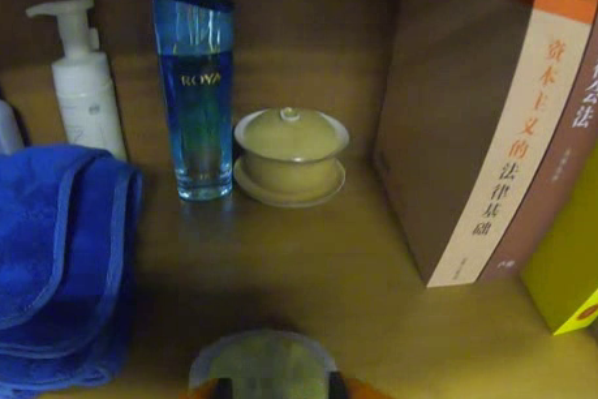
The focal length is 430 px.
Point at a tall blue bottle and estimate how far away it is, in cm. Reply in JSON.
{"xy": [194, 97], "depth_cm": 28.2}
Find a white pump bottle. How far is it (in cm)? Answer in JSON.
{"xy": [84, 81], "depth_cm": 28.3}
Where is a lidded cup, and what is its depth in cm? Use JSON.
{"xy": [289, 155], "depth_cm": 29.6}
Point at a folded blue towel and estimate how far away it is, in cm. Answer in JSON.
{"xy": [8, 266], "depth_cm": 19.1}
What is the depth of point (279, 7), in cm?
29.1
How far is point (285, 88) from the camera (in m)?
0.345
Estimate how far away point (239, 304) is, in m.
0.267
